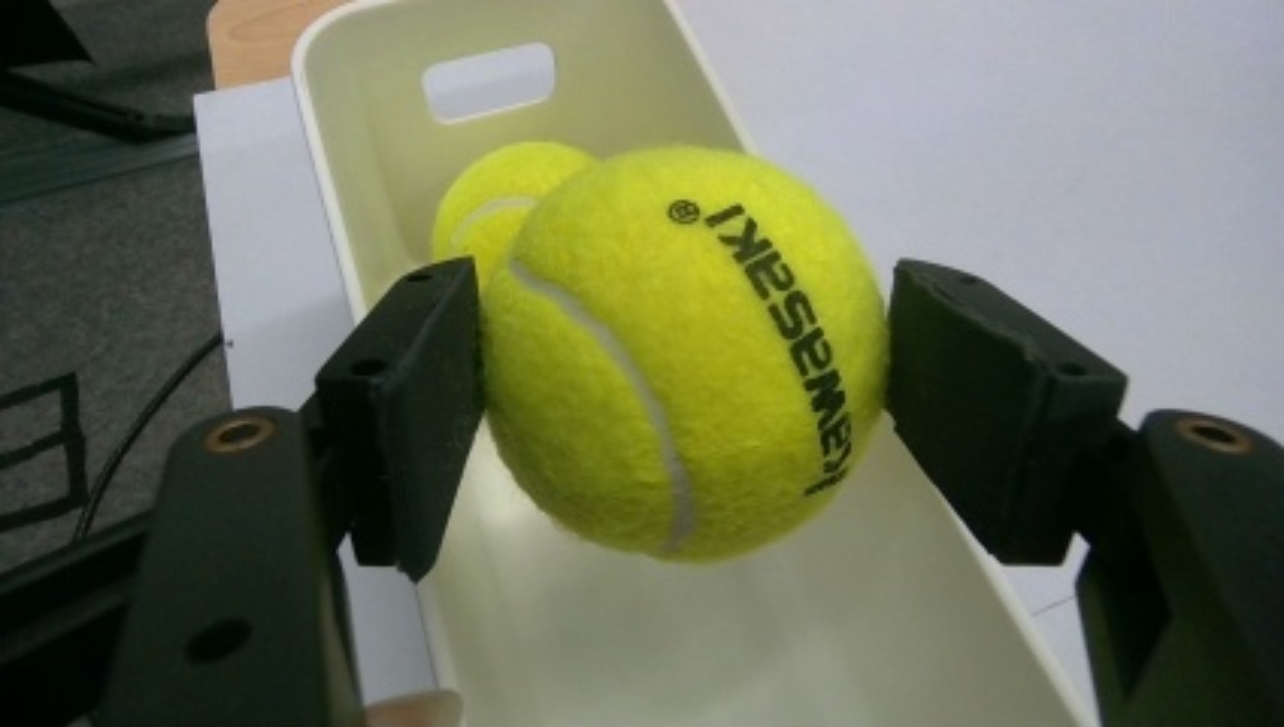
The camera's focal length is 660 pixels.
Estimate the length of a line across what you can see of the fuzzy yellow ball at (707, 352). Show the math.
True size ≈ 5.8 cm
Endpoints: (483, 352), (885, 352)
Size in pixels = 885 - 483 = 402 px
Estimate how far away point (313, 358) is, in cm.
23.6
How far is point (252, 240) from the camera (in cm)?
25.5
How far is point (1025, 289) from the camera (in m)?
0.253
